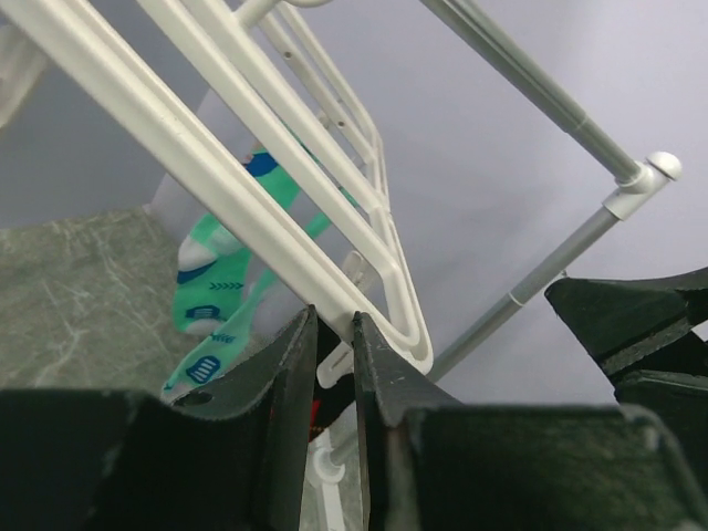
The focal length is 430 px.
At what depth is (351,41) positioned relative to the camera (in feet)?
2.01

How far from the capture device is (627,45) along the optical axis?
0.50 metres

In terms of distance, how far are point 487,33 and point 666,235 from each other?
40.8 centimetres

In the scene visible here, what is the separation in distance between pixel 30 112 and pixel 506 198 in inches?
24.27

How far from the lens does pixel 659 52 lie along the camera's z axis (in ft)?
1.59

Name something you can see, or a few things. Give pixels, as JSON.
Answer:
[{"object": "hanger", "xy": [167, 145]}]

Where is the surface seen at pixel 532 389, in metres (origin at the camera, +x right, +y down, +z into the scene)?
(0.270, 0.182, 0.644)

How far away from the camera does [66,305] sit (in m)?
0.59

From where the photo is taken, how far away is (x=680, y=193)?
1.661ft

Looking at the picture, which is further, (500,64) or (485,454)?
(500,64)

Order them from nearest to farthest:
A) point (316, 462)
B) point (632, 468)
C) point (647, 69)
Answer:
1. point (632, 468)
2. point (647, 69)
3. point (316, 462)

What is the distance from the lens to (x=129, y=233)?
2.471 ft

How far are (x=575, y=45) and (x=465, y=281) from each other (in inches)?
13.01

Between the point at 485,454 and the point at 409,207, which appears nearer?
the point at 485,454

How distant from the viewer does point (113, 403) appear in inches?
1.32

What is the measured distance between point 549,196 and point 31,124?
0.67 m

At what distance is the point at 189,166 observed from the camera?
0.406 ft

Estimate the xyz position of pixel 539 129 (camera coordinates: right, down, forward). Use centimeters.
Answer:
(24.0, -17.8, 55.2)
